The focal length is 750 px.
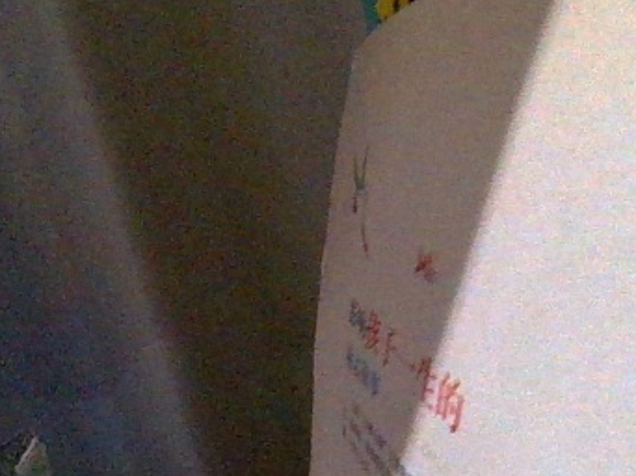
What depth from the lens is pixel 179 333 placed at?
1.458 ft

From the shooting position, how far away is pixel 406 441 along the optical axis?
11.2cm

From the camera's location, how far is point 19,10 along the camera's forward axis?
399mm

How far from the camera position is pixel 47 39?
405mm

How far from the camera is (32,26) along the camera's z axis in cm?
40.2

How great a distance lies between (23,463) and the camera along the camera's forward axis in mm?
89
